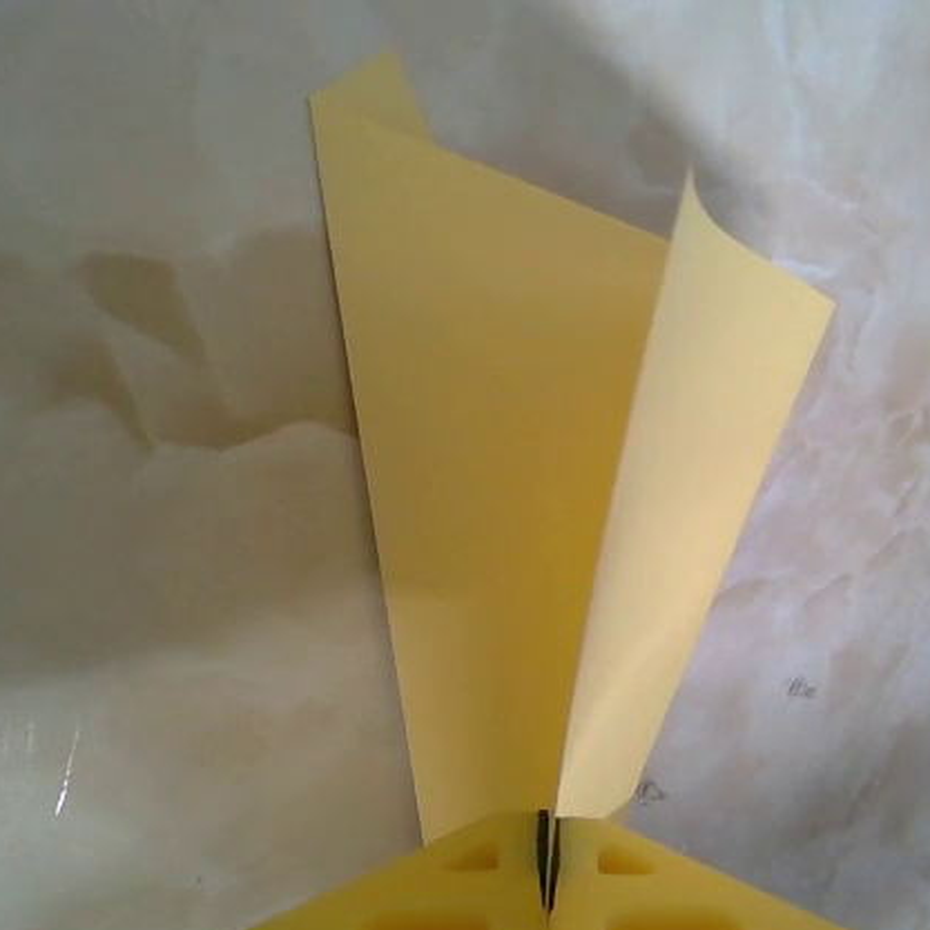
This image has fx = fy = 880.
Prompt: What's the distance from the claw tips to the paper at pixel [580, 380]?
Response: 6.5 centimeters

